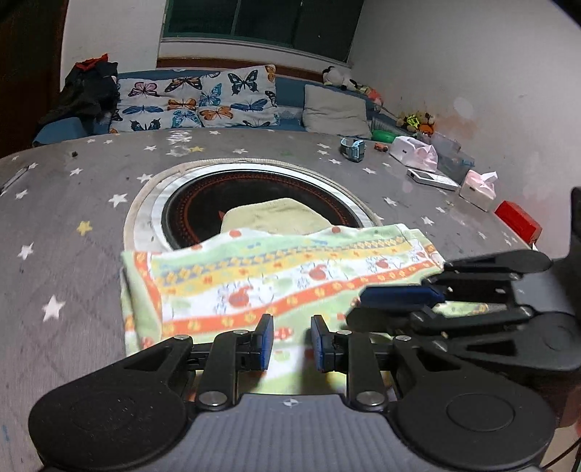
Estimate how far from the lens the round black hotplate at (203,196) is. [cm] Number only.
32.1
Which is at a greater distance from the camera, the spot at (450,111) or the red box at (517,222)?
spot at (450,111)
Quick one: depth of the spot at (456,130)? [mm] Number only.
1724
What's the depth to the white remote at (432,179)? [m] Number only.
0.554
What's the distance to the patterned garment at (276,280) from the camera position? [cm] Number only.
20.3
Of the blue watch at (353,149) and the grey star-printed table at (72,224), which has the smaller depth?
grey star-printed table
